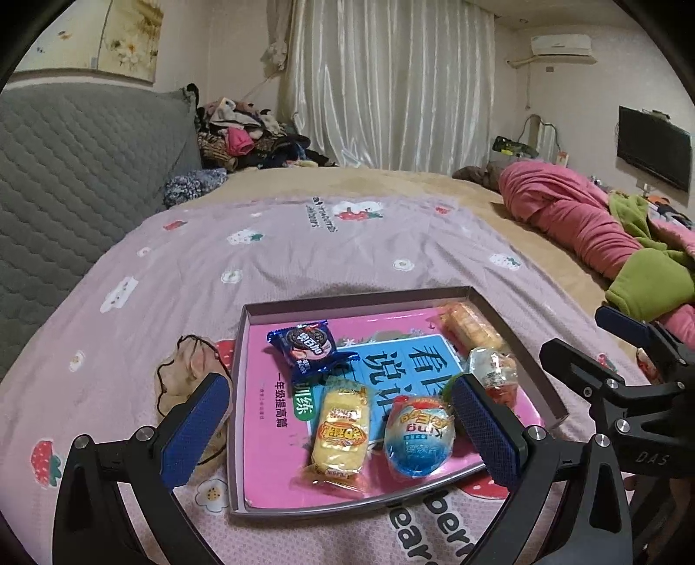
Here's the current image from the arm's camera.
Question: nearer the camera? the blue egg-shaped toy or pixel (461, 182)
Use a full sentence.
Answer: When the blue egg-shaped toy and pixel (461, 182) are compared by distance to the camera, the closer is the blue egg-shaped toy.

Question: At which pixel can you see a blue Oreo pack, and how far away, in inches?
Answer: (306, 346), 10.2 inches

Question: Point to the beige drawstring pouch, then give the depth in inches.
Answer: (187, 374), 7.1 inches

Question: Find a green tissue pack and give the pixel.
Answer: No green tissue pack in view, so I can't say.

